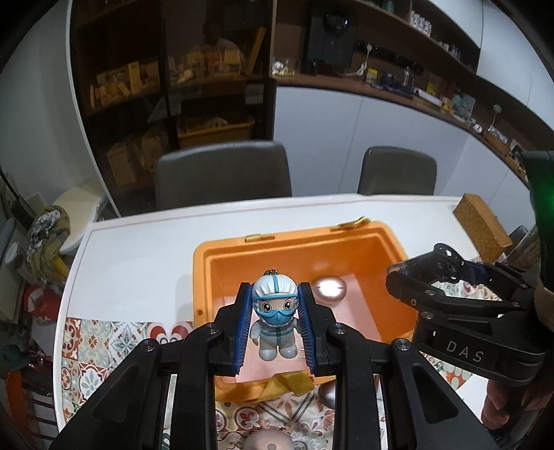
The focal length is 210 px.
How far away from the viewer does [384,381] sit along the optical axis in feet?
0.189

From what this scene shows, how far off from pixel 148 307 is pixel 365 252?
412 millimetres

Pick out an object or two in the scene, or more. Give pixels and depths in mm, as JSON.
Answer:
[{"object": "shiny metal ball", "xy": [329, 287], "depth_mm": 353}, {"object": "orange bin", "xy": [204, 273], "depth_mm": 247}, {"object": "toy figurine", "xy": [277, 322], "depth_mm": 106}]

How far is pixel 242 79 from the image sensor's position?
0.687 metres

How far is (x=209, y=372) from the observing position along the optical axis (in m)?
0.057

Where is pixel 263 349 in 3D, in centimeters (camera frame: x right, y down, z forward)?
(-0.7, 6.7, 11.3)

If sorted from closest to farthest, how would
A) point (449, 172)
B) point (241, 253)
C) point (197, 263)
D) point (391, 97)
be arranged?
point (197, 263) → point (241, 253) → point (391, 97) → point (449, 172)

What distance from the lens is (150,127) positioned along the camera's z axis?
87.6 cm

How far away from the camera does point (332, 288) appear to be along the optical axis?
35.4 cm

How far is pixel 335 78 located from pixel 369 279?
3.515 ft

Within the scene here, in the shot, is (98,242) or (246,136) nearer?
(98,242)

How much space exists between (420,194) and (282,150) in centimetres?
54.0

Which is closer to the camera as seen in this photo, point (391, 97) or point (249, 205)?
point (249, 205)

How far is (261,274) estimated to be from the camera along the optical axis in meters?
0.324

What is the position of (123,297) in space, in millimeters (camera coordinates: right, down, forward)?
(-311, 128, 345)

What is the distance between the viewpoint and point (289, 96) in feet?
2.237

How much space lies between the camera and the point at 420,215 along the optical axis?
1.854 ft

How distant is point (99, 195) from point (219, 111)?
0.856m
